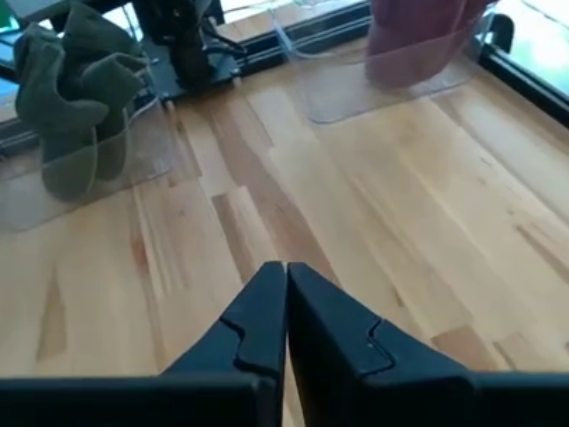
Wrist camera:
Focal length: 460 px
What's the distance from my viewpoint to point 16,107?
471 millimeters
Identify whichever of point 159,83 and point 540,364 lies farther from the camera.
point 159,83
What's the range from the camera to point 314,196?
528 millimeters
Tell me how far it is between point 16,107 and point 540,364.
555 millimeters
